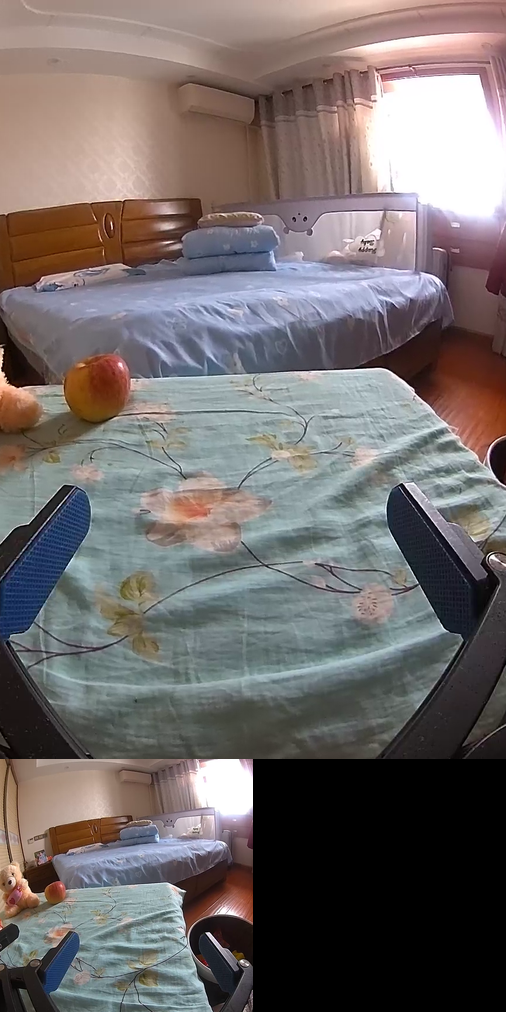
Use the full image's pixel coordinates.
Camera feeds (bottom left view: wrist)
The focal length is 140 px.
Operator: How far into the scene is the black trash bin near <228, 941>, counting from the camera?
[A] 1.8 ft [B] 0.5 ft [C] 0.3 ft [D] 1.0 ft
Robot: D
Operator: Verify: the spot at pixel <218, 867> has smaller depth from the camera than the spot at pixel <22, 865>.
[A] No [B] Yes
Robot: B
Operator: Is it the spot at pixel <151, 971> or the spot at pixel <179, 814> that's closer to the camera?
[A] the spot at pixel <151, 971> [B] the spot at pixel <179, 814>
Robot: A
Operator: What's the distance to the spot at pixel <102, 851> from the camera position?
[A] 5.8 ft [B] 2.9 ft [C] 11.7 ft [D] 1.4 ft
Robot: A
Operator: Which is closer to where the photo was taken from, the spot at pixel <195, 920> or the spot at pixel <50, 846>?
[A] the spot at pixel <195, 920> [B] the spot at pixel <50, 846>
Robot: A
